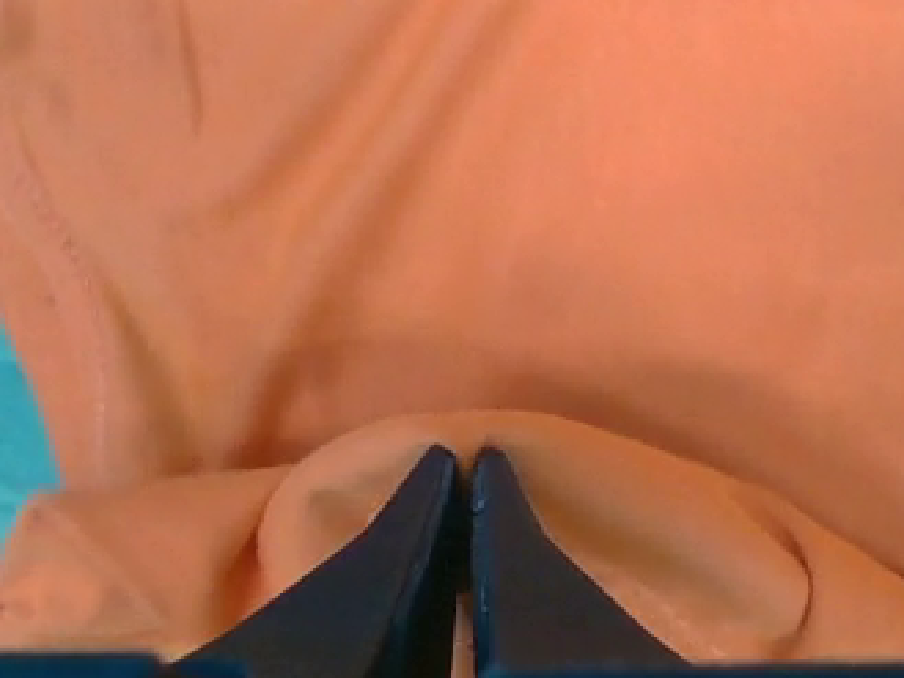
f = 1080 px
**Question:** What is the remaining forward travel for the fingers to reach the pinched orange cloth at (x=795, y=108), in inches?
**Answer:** Approximately 3.3 in.

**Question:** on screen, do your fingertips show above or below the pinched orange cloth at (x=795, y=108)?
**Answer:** Below.

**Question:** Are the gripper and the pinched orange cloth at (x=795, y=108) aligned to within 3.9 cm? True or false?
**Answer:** False.

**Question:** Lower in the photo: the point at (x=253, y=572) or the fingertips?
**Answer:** The point at (x=253, y=572).

